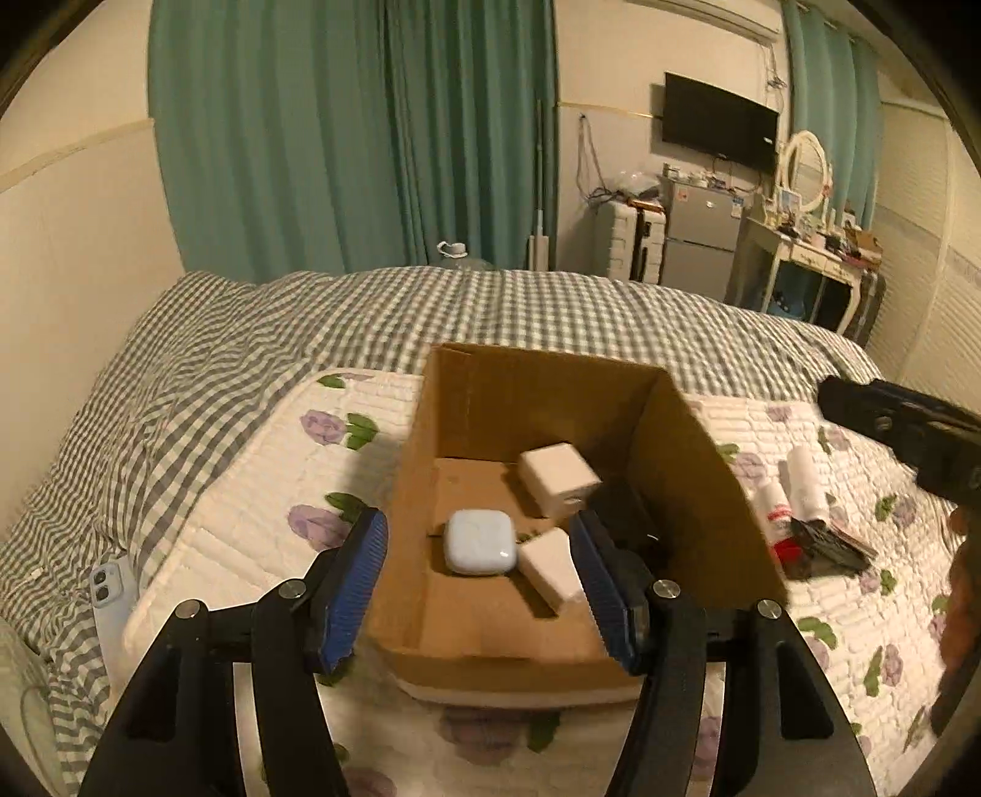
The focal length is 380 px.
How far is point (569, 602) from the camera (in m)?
0.218
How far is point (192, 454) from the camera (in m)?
0.223
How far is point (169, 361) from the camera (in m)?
0.415
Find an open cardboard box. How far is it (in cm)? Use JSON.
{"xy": [686, 465], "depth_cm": 23.0}
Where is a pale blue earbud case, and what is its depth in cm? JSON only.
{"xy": [479, 542], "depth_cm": 24.4}
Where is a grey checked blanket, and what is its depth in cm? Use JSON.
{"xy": [428, 312], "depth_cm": 47.0}
